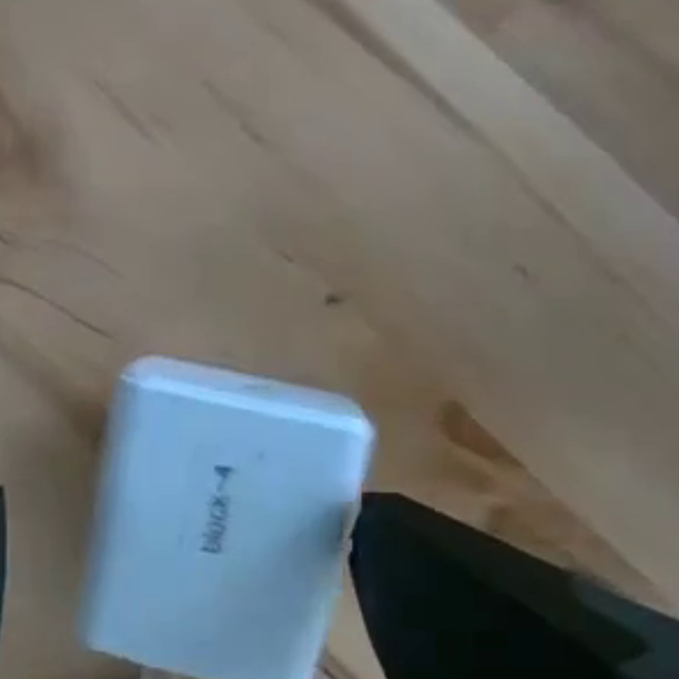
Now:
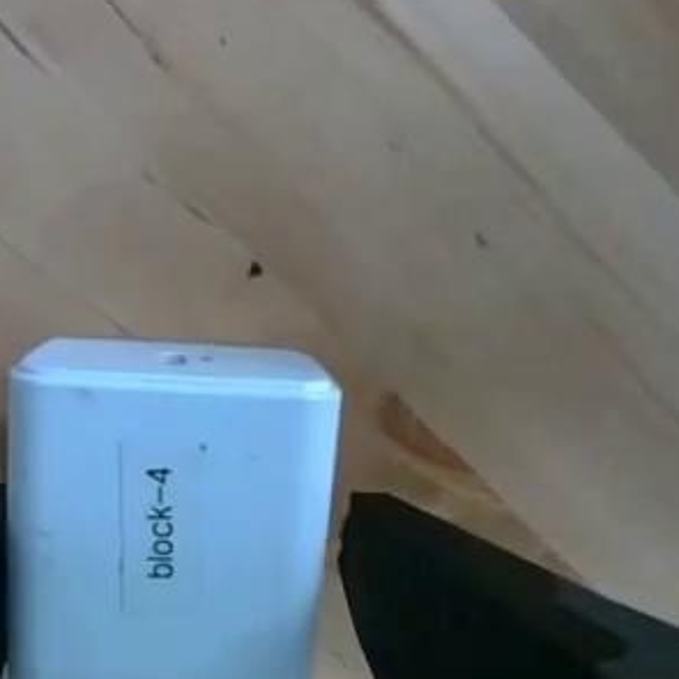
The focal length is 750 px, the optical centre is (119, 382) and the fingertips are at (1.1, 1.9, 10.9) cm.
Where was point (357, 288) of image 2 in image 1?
[419, 313]
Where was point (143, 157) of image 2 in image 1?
[242, 213]
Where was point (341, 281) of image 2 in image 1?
[406, 308]
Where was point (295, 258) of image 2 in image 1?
[369, 289]
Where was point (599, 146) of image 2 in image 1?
[620, 192]
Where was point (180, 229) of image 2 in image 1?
[271, 269]
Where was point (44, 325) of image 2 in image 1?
[153, 344]
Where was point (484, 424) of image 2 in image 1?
[533, 426]
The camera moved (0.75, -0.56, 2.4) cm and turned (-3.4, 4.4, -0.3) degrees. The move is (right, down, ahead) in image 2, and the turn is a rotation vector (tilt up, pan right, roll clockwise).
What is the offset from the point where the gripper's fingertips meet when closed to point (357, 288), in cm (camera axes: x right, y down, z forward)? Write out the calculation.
Match in image 1: (419, 313)
Lens distortion: small
With the camera's turn undone = (419, 313) rotated by (3.4, -4.4, 0.3) degrees = (356, 272)
Shift in y = 272 - 288 = -16 px
Pixels from centre = 272 - 382 = -110 px
Depth = (focal length * move down - pixels from centre * move ahead) / shift = (750 * (-0.56) - (-110) * 2.4) / (-16) = (-420 - (-264)) / (-16) = -156 / (-16) = 9.8 cm
Right of the camera = (x - centre x) * depth / focal length = (357 - 119) * 9.8 / 750 = 3.1 cm
Down from the camera = (y - centre y) * depth / focal length = (288 - 382) * 9.8 / 750 = -1.2 cm
From the fingertips = (right, down, depth) - fingertips = (3.1, -1.2, 9.8) - (1.1, 1.9, 10.9) = (2.0, -3.1, -1.1) cm
If I closed now, would that point be between the fingertips? no
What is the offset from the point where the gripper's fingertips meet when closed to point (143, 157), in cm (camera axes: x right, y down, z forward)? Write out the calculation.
Match in image 1: (242, 213)
Lens distortion: small
With the camera's turn undone = (242, 213) rotated by (3.4, -4.4, 0.3) degrees = (186, 168)
Shift in x = 186 - 143 = 43 px
Pixels from centre = 186 - 119 = 67 px
Depth = (focal length * move right - pixels from centre * move ahead) / shift = (750 * 0.75 - 67 * 2.4) / 43 = (562.5 - 160.8) / 43 = 401.7 / 43 = 9.3 cm
Right of the camera = (x - centre x) * depth / focal length = (143 - 119) * 9.3 / 750 = 0.3 cm
Down from the camera = (y - centre y) * depth / focal length = (157 - 382) * 9.3 / 750 = -2.8 cm
From the fingertips = (right, down, depth) - fingertips = (0.3, -2.8, 9.3) - (1.1, 1.9, 10.9) = (-0.8, -4.7, -1.6) cm
If I closed now, would that point be between the fingertips? no
